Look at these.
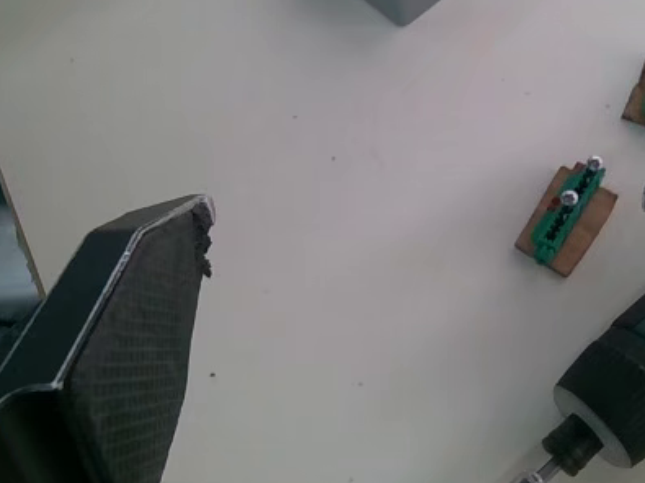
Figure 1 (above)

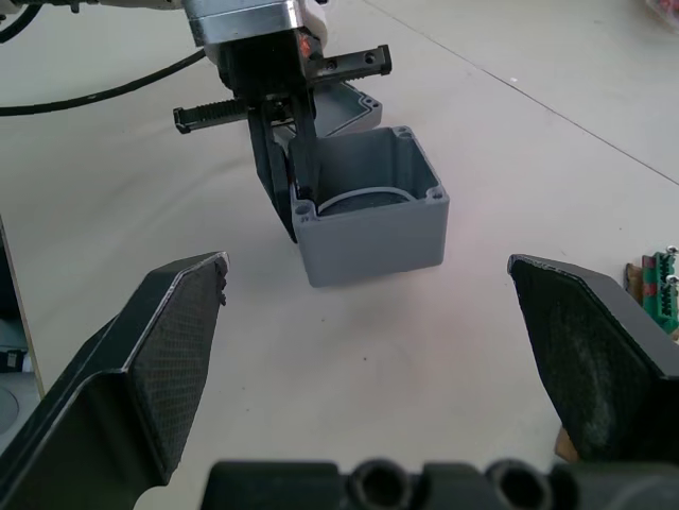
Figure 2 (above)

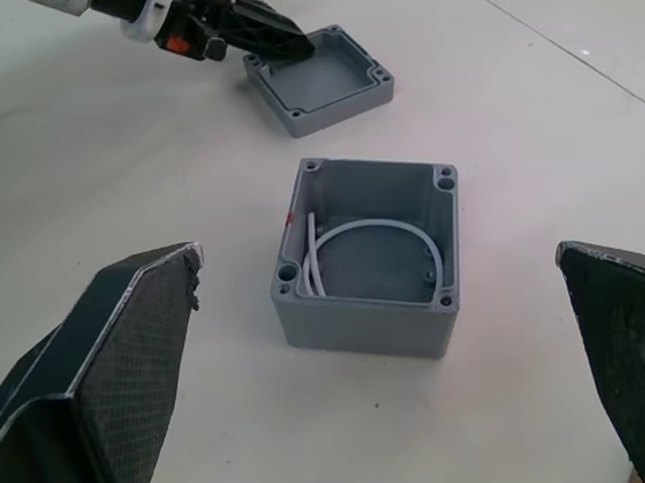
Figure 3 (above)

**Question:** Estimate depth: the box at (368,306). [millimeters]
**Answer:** 194 mm from the camera.

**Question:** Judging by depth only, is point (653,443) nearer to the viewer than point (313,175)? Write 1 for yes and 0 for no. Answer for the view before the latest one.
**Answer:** 1

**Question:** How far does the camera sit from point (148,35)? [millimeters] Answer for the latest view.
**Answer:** Depth: 292 mm.

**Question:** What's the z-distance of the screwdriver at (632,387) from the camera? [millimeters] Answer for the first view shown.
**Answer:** Its depth is about 191 mm.

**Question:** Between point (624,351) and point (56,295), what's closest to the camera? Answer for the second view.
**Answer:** Point (624,351) sits closer.

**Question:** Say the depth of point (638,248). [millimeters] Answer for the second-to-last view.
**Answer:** It's about 234 mm away.

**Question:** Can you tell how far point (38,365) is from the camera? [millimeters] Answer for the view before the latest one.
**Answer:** It's 224 mm away.

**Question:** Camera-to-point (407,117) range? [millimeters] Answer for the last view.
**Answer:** About 313 mm.

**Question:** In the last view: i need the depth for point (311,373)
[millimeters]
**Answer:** Estimated at 225 mm.

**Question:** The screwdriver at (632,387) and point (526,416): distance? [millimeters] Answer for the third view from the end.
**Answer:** ~53 mm

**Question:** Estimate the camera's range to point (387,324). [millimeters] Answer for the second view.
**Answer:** I'd estimate 217 mm.

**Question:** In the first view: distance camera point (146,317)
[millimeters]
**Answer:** Approximately 80 mm.

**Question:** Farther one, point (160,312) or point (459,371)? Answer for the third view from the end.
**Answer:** The farther one is point (459,371).

